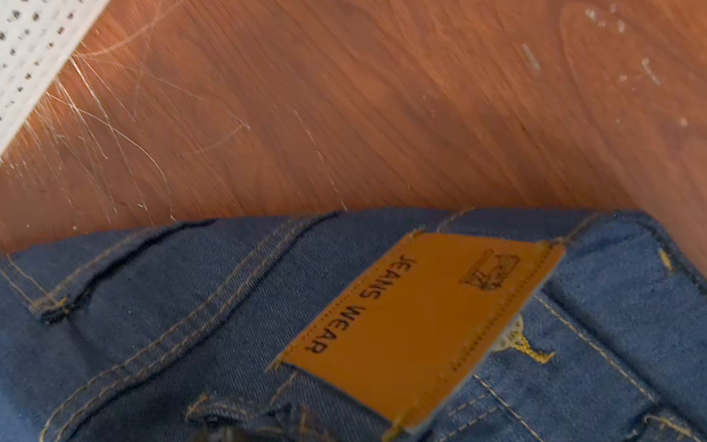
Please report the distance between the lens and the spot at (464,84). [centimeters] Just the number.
20.4
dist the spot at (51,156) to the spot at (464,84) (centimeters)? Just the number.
23.4
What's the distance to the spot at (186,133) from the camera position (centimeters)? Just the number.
22.7
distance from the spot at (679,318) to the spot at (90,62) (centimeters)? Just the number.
28.6
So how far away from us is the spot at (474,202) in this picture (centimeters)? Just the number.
21.2
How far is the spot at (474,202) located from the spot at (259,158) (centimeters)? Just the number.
9.7
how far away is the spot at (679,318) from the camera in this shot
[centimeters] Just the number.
20.5
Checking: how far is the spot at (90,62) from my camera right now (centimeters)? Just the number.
23.0
